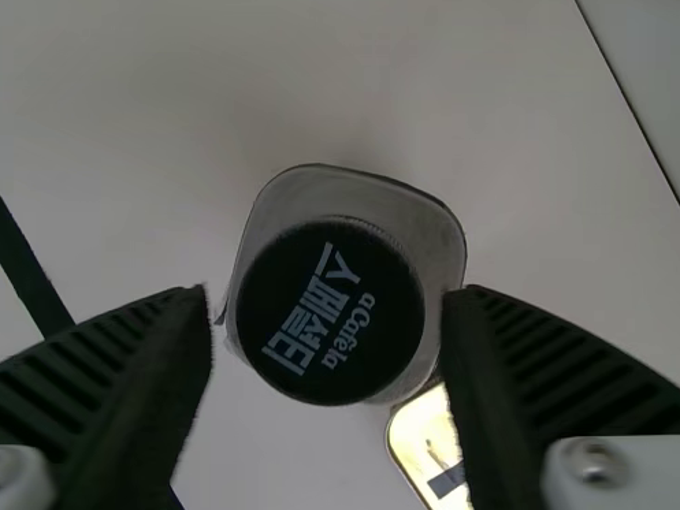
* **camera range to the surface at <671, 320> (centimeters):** 26.2
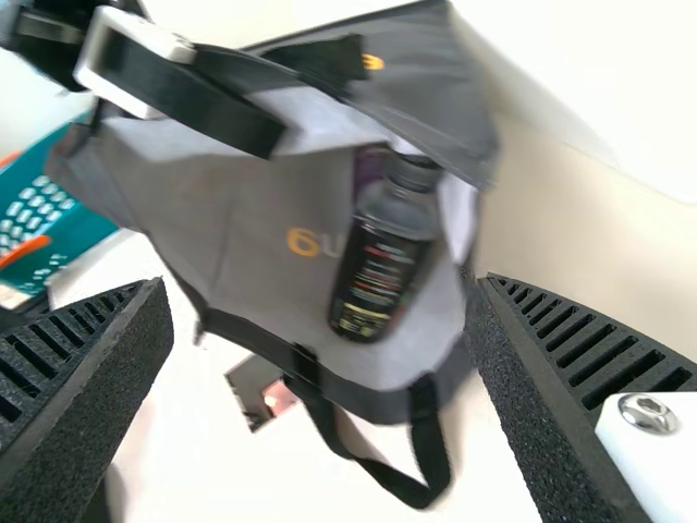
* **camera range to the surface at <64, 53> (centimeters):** 18.6
